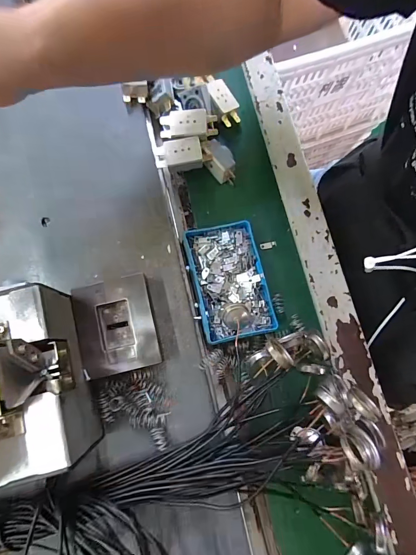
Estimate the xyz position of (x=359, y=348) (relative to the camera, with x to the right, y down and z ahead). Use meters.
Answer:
(0.156, 0.073, 0.336)

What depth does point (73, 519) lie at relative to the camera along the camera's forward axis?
0.737 ft

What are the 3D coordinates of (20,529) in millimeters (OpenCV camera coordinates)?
(-138, 185, 225)

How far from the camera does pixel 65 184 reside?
1.066 feet

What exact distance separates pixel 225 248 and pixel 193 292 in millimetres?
57

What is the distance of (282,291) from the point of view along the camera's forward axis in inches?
13.94

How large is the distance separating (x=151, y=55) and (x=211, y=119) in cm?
11.8

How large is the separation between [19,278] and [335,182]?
0.367 meters

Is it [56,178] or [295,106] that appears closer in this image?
[56,178]

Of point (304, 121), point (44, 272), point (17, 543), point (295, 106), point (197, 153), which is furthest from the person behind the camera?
point (304, 121)

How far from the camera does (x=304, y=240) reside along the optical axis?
0.357 meters

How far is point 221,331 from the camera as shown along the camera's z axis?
31.3cm

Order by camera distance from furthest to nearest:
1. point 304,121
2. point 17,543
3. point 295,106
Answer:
point 304,121
point 295,106
point 17,543

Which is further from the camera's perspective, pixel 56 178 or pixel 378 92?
pixel 378 92

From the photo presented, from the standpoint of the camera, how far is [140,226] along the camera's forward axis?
12.71 inches

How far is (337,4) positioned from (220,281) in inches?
9.26

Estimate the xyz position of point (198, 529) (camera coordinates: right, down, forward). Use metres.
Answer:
(-0.008, 0.212, 0.263)

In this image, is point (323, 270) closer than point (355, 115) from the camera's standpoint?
Yes

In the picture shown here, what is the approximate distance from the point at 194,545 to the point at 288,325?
21.1 centimetres

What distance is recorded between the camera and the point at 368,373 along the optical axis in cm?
32.7

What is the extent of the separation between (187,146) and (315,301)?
8.22 inches

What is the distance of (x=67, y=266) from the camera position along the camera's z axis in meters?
0.307

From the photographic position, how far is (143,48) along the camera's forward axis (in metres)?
0.227
